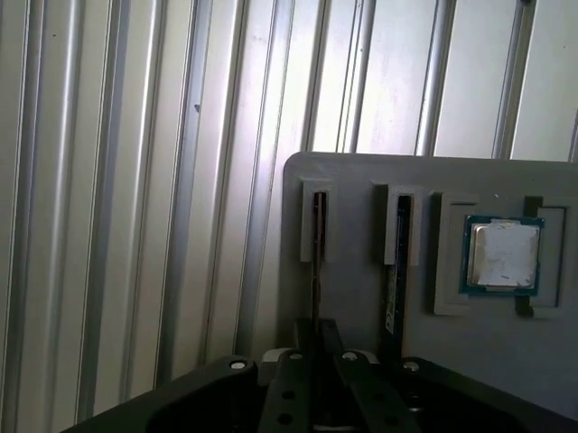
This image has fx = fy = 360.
camera range to the spot at pixel 562,145: 7.0 inches
the spot at pixel 354,327 distance from viewpoint: 7.0 inches
the spot at pixel 490,117 camera depth: 7.0 inches
the spot at pixel 367,157 range from camera: 6.8 inches
distance camera to the spot at pixel 413,32: 6.9 inches
distance camera to the spot at pixel 241,99: 7.0 inches
the spot at pixel 232,288 camera distance: 7.2 inches
